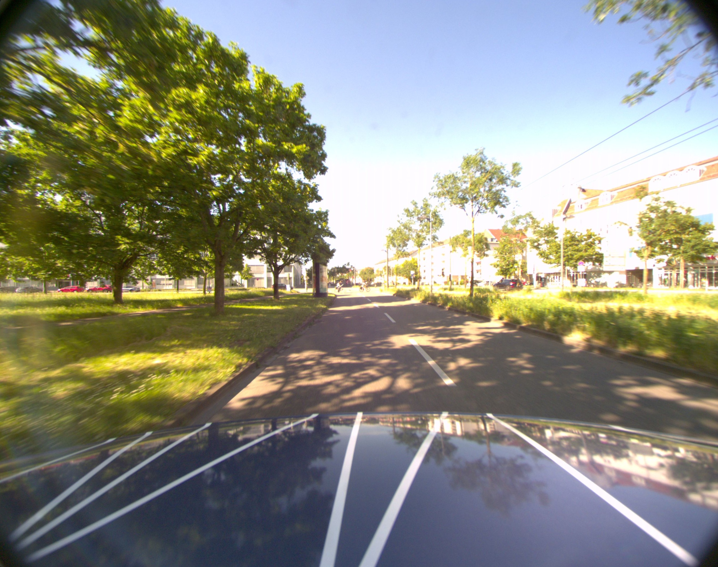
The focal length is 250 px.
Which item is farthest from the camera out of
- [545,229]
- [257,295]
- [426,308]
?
[257,295]

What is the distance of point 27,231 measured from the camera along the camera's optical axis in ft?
30.3

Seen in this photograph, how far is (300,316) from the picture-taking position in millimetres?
11358

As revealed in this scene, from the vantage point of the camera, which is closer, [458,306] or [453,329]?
[453,329]

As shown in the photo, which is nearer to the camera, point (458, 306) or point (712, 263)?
point (458, 306)

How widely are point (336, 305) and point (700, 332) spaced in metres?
16.6

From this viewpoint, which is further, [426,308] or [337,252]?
[337,252]

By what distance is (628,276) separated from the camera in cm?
4019

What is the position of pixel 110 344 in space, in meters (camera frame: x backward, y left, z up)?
(-5.37, 5.31, -1.24)

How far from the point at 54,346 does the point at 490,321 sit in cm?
1140

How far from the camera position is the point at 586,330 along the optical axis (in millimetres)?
5640

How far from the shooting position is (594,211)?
44145 millimetres

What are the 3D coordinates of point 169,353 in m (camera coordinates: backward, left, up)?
(-5.56, 4.20, -1.48)

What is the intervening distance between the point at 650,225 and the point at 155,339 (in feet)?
70.5

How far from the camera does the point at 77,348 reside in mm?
5056

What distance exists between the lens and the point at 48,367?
4.30m

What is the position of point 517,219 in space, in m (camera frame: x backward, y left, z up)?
(-22.61, -14.12, 5.94)

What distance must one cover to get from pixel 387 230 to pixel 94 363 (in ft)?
70.1

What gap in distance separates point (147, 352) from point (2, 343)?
89.2 inches

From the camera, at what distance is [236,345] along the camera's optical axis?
6.26m

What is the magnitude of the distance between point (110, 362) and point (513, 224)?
27151mm

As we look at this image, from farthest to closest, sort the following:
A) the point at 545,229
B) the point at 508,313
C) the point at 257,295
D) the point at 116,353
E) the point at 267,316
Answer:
1. the point at 257,295
2. the point at 545,229
3. the point at 267,316
4. the point at 508,313
5. the point at 116,353

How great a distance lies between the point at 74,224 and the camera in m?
9.56
